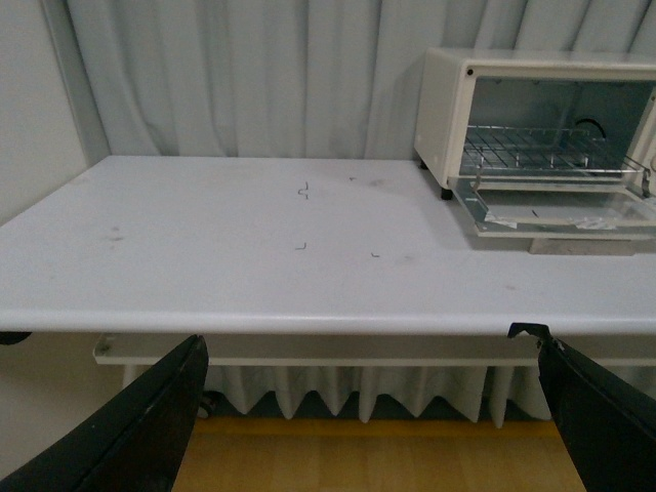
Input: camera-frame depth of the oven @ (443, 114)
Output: 23.8 inches.
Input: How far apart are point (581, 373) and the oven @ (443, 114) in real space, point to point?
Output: 22.9 inches.
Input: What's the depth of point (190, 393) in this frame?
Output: 3.5 inches.
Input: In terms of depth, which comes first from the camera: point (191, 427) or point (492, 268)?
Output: Point (191, 427).
